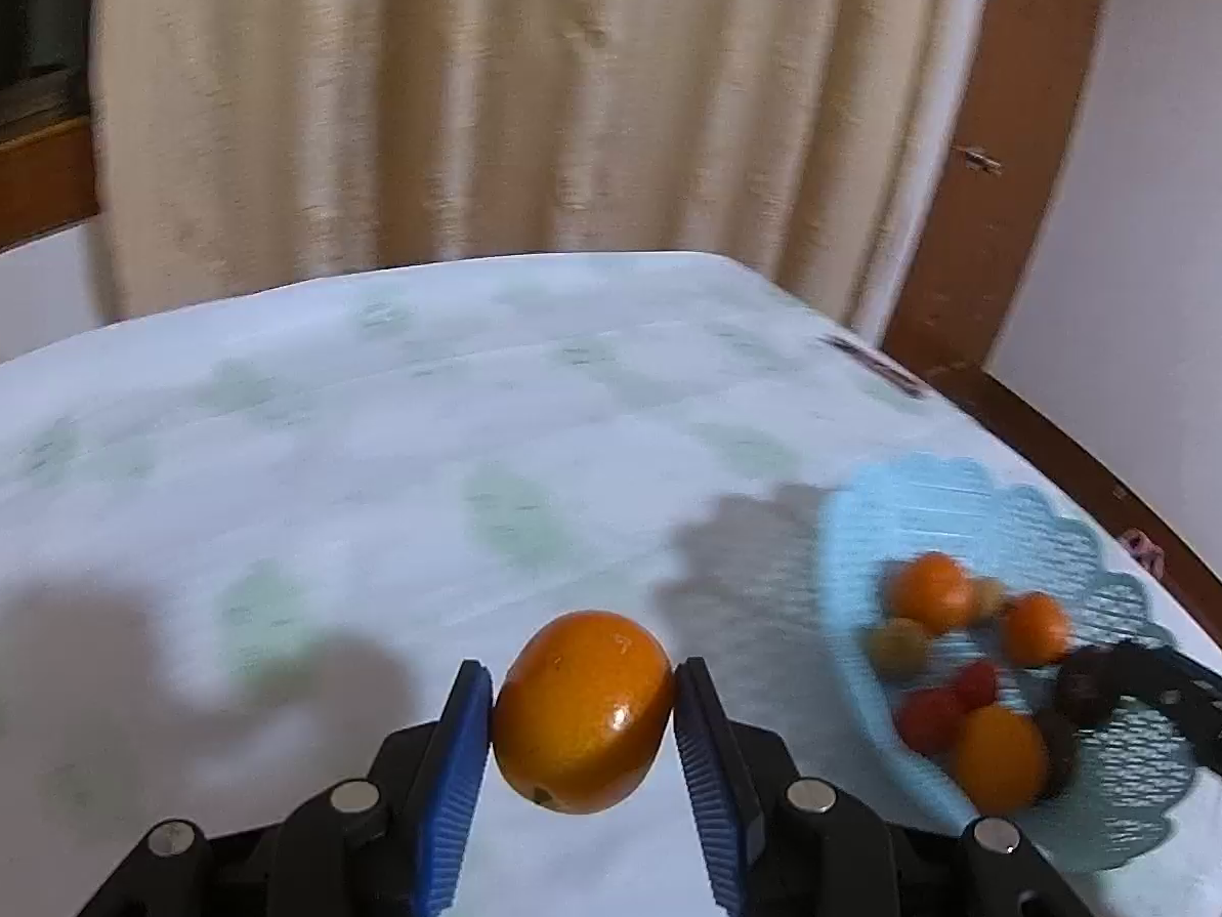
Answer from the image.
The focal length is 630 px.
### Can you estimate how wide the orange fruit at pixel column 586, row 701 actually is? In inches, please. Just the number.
1.3

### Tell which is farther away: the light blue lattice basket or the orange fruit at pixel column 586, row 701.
light blue lattice basket

